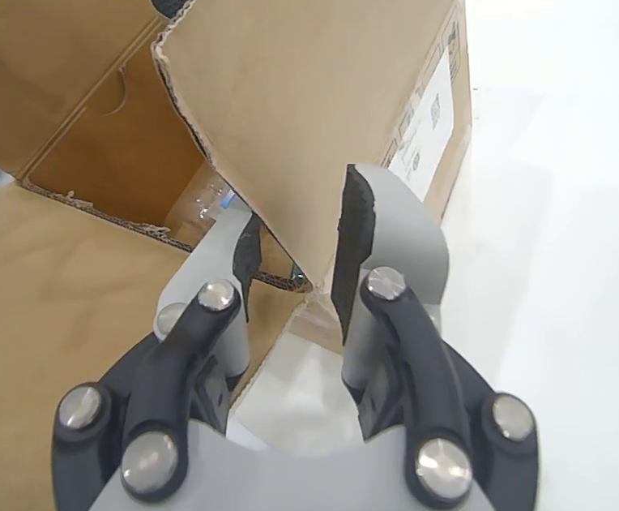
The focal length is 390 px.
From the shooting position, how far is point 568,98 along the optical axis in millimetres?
335

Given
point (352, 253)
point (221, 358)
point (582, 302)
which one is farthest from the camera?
point (582, 302)

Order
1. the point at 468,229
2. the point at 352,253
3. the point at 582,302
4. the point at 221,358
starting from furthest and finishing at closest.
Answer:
the point at 468,229
the point at 582,302
the point at 352,253
the point at 221,358

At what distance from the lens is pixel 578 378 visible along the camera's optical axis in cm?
25.2

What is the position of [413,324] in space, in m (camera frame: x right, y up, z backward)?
(0.020, -0.014, -0.081)

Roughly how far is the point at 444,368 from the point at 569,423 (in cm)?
23.3

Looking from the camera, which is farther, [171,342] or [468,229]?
[468,229]

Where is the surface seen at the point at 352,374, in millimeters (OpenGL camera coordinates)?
(9, -28, -96)

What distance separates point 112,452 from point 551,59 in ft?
1.519

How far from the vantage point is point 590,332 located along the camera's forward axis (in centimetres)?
25.9

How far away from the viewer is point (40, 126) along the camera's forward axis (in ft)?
1.059

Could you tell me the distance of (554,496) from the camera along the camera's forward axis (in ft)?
0.764

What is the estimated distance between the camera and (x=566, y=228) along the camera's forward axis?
11.45 inches

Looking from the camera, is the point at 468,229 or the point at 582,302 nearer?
the point at 582,302

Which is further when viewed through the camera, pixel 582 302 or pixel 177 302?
pixel 582 302

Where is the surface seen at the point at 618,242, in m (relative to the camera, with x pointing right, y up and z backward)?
(0.223, 0.008, -0.273)

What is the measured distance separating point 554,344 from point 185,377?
27.0 cm

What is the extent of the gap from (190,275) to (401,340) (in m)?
0.051

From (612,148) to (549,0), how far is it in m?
0.225

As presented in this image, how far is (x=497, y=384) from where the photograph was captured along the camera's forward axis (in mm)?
269

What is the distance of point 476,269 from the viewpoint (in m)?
0.304

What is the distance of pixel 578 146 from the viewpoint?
0.313m

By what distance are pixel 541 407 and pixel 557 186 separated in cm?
16.9
